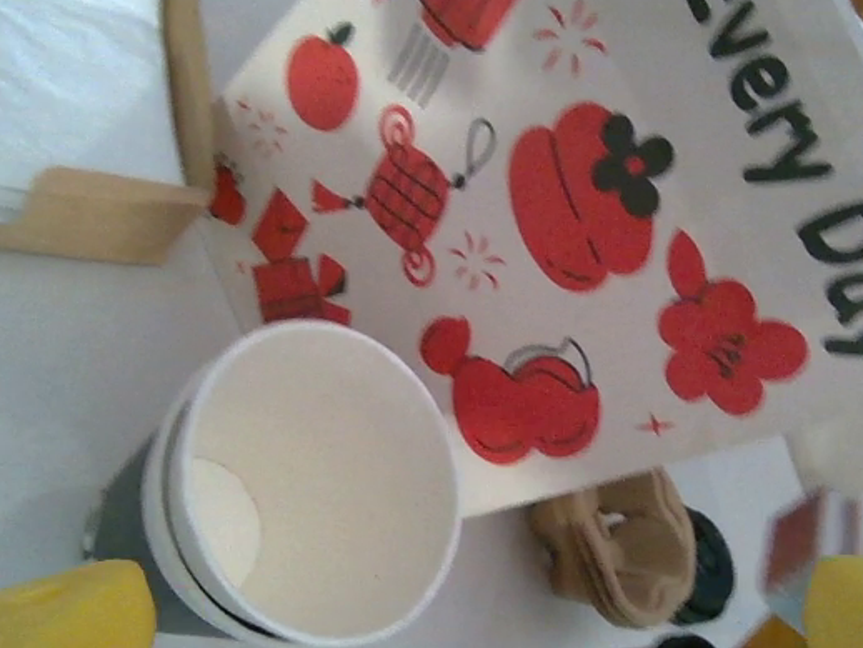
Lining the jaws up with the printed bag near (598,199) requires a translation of 0.04 metres to the right and 0.03 metres up.
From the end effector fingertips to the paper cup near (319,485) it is 0.16 metres.
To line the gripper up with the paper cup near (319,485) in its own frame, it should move 0.06 metres to the left and 0.08 metres down.
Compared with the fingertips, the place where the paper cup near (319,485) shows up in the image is higher.
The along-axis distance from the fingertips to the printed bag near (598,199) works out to 0.13 metres.
